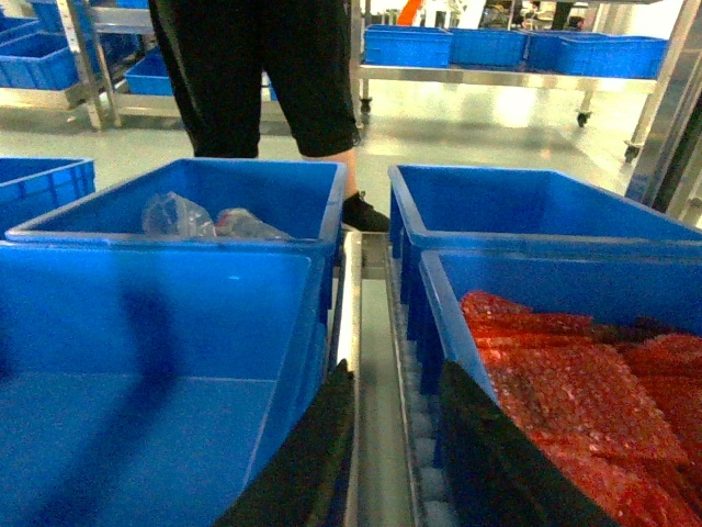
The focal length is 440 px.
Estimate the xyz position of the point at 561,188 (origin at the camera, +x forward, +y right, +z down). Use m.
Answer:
(0.842, 0.384, -0.159)

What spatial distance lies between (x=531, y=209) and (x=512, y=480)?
3.018 feet

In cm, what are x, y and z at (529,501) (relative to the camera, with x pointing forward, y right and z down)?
(6.2, 2.4, 3.3)

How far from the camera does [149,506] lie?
363 mm

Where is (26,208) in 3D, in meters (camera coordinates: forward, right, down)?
(0.704, -0.540, -0.102)

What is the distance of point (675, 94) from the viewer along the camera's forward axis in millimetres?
661

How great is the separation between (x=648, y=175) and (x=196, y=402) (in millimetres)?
748

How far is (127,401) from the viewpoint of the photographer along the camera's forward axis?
46.1 cm

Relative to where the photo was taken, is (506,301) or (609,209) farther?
(609,209)

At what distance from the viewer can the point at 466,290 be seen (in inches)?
17.89

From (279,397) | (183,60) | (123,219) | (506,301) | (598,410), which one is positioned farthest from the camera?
(183,60)

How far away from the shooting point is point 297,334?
1.004ft

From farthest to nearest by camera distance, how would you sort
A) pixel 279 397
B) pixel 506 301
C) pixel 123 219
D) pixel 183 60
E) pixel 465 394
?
pixel 183 60 → pixel 123 219 → pixel 506 301 → pixel 279 397 → pixel 465 394

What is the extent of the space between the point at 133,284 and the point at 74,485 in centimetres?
18.6

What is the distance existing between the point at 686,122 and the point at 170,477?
2.675ft

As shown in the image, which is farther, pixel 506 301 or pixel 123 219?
pixel 123 219

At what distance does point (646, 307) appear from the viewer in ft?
1.529

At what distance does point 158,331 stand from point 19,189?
0.437 meters

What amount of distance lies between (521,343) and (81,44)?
2.516 meters

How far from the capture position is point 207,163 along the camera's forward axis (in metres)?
0.855

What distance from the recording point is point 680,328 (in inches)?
18.69

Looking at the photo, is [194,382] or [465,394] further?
[194,382]

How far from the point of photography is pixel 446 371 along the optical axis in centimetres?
9.8
